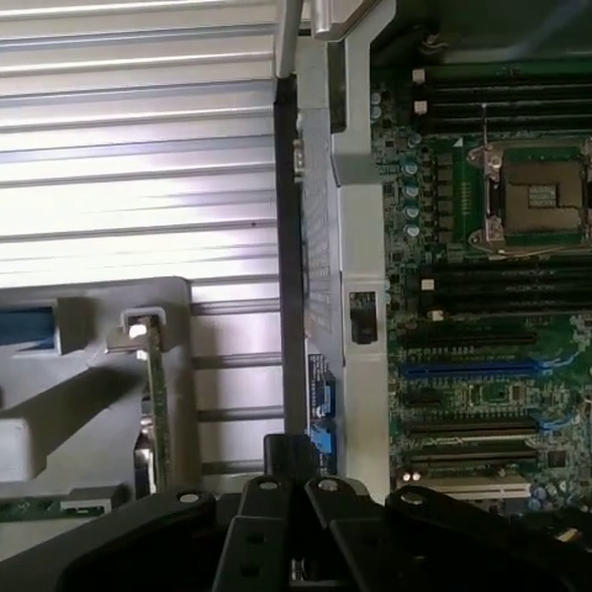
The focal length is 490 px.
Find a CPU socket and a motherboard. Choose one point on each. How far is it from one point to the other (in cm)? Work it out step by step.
CPU socket: pixel (549, 188), depth ≈ 32.5 cm
Motherboard: pixel (513, 163), depth ≈ 32.5 cm
Difference across the image ≈ 3.0 cm
Depth difference = 32.5 - 32.5 = 0.0 cm
Straight-line distance = sqrt(difference across the image^2 + depth difference^2) = sqrt(3.0^2 + 0.0^2) = 3.0 cm
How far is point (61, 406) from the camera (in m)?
0.262
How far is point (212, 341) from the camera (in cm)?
35.7
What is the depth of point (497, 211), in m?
0.325
